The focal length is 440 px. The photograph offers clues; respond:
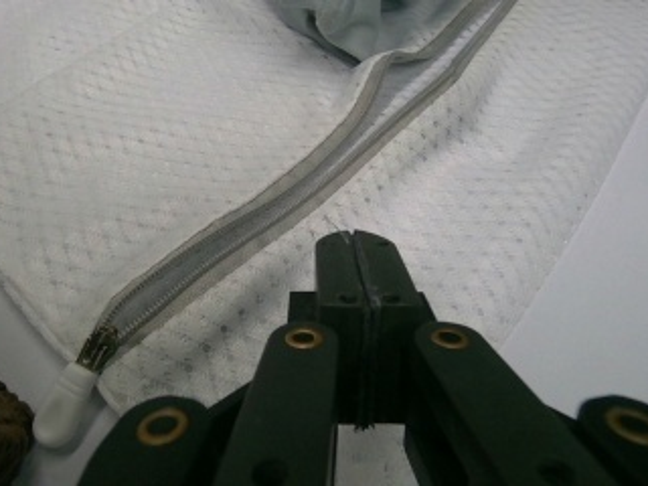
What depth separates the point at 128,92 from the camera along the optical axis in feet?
0.558

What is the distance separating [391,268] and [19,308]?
10.7 cm

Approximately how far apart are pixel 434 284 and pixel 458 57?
4.09 inches

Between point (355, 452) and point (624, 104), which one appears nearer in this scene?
point (355, 452)

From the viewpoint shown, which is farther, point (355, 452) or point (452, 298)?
point (452, 298)

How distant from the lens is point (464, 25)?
0.194 m

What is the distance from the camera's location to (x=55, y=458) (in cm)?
10.2

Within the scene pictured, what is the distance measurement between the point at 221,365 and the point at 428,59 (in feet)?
0.476

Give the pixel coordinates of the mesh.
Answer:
(79,152)

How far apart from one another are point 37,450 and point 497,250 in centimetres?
13.7

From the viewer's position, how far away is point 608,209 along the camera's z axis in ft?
0.488

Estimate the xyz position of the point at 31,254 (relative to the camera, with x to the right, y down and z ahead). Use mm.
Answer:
(-90, 3, 131)

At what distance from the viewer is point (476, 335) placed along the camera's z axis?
7.1 cm

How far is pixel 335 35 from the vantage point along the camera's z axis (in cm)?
17.8

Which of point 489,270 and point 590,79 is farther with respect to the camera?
point 590,79

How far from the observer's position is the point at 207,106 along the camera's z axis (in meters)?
0.167

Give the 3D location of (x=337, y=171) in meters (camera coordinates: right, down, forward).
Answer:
(0.004, -0.025, 0.152)

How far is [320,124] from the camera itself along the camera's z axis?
6.51 inches
